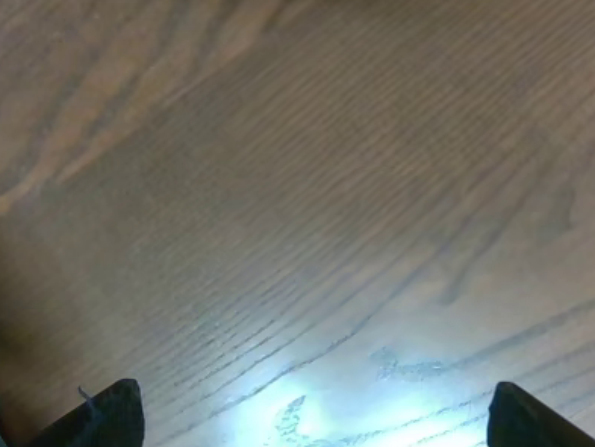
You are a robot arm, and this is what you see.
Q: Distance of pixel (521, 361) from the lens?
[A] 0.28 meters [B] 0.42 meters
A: [A]
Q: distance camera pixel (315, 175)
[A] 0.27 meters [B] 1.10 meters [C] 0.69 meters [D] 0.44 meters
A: [A]
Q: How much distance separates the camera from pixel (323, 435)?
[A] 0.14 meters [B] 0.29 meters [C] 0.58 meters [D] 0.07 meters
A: [B]
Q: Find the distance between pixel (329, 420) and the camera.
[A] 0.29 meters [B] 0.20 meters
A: [A]
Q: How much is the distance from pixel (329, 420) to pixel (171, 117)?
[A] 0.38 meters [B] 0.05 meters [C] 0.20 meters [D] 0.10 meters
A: [C]
